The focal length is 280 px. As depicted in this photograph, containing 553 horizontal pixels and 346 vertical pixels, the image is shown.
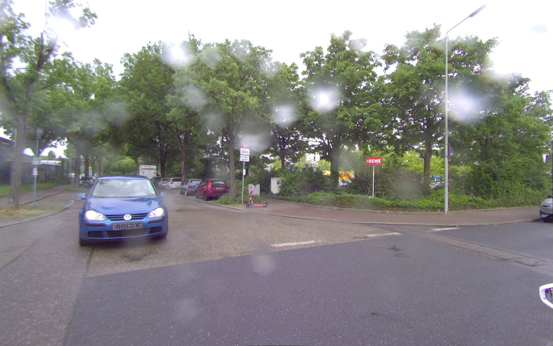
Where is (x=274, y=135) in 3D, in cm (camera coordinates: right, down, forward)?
(-30, -292, 2151)

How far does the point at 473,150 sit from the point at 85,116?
3018cm

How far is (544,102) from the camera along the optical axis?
21.6 metres

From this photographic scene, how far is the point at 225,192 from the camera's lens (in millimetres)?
17452

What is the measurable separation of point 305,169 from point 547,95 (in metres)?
19.3

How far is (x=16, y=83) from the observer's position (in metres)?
10.4

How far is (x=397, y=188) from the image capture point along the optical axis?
14349 millimetres

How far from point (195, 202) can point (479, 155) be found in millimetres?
18118

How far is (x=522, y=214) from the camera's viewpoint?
13.0 meters

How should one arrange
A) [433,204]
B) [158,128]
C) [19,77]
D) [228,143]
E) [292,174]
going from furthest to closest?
1. [158,128]
2. [292,174]
3. [228,143]
4. [433,204]
5. [19,77]

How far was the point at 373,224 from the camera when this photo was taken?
921cm

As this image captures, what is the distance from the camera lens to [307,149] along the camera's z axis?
2408cm

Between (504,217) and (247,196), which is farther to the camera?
(247,196)

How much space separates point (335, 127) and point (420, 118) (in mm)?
5326

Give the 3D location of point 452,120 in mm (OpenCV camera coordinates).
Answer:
(9207, -2757, 15029)

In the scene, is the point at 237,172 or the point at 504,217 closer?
the point at 504,217

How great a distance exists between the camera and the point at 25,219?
8.97 meters

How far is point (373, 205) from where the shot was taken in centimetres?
1353

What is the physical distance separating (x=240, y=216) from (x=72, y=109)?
76.1 feet

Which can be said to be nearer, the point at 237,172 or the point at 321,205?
the point at 321,205

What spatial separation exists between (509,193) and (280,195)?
45.2 feet

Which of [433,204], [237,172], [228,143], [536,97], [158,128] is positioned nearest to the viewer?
[433,204]

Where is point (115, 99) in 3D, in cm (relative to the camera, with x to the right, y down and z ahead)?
(-1369, -606, 2382)
